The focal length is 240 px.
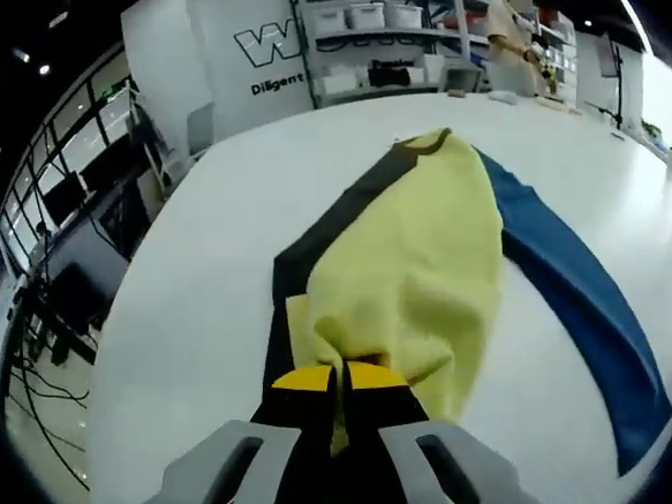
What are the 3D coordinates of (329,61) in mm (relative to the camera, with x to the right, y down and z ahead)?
(-84, -1930, 1930)

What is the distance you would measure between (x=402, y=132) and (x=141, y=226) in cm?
208.1

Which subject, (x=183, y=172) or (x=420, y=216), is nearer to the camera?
(x=420, y=216)

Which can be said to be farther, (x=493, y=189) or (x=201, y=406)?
(x=493, y=189)

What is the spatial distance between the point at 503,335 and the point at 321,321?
11.4 cm

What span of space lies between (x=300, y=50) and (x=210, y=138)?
1311mm

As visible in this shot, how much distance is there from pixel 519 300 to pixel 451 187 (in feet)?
0.427

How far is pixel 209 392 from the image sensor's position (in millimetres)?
131

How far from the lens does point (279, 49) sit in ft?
5.692

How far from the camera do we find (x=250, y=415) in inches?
4.61

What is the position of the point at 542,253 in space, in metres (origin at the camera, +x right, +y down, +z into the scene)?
(0.162, 0.000, 0.141)

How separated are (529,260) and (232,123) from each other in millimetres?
2629

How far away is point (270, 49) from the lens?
1.712 meters

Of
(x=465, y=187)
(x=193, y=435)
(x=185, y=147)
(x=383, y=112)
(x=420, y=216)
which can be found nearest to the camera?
(x=193, y=435)

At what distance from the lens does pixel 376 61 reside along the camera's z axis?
6.627 ft

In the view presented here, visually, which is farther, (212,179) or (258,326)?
(212,179)

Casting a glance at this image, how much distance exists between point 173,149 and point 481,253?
2.469 m

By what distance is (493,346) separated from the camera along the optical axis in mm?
118

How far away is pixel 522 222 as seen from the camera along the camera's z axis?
178mm

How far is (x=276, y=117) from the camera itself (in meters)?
2.178

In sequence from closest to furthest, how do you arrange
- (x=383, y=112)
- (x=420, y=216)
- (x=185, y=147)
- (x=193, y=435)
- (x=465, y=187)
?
(x=193, y=435) → (x=420, y=216) → (x=465, y=187) → (x=383, y=112) → (x=185, y=147)

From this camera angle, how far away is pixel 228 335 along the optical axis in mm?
166

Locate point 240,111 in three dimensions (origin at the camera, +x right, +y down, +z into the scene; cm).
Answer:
(-97.0, -141.2, 203.1)
